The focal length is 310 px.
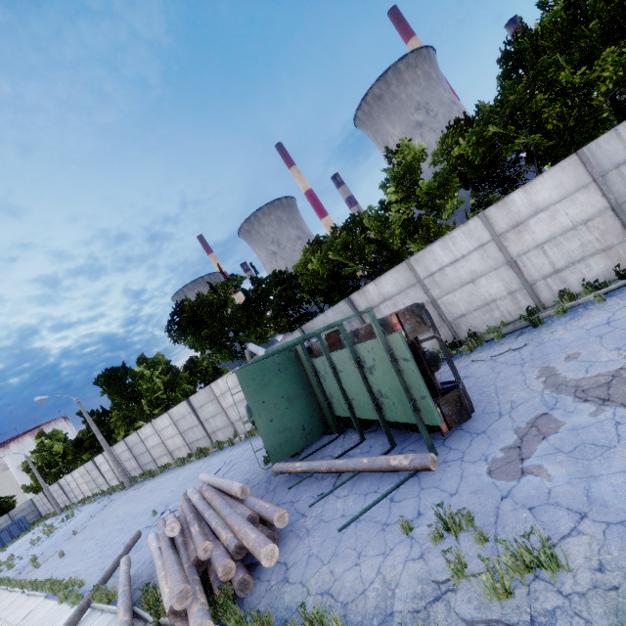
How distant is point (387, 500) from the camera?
6.09 m

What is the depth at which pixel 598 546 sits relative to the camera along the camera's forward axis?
11.2 ft

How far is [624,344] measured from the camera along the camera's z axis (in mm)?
6227

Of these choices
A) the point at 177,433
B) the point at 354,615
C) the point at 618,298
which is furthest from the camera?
the point at 177,433

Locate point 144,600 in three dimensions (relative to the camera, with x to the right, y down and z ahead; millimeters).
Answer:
(-4087, 6954, 7582)

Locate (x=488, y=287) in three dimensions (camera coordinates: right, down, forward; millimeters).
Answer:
(5982, -883, 10664)

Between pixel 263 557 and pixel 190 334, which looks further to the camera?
pixel 190 334

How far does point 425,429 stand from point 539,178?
820cm

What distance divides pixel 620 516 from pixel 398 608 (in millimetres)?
2863

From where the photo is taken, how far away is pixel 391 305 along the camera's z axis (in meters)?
12.5

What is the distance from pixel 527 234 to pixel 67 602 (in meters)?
19.8

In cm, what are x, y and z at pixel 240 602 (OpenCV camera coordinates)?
(-137, 544, 589)

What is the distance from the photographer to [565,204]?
912 centimetres

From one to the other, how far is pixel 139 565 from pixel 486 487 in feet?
37.1

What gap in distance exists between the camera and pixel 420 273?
1157 centimetres

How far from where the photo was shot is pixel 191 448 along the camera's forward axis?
898 inches

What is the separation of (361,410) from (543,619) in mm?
5675

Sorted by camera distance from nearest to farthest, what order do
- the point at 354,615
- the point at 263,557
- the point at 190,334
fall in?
the point at 354,615
the point at 263,557
the point at 190,334

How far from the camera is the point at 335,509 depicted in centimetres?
683

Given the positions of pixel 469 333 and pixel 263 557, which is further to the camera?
pixel 469 333

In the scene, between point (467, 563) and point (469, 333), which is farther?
point (469, 333)

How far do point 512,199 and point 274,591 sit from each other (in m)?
11.7

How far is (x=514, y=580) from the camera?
358cm
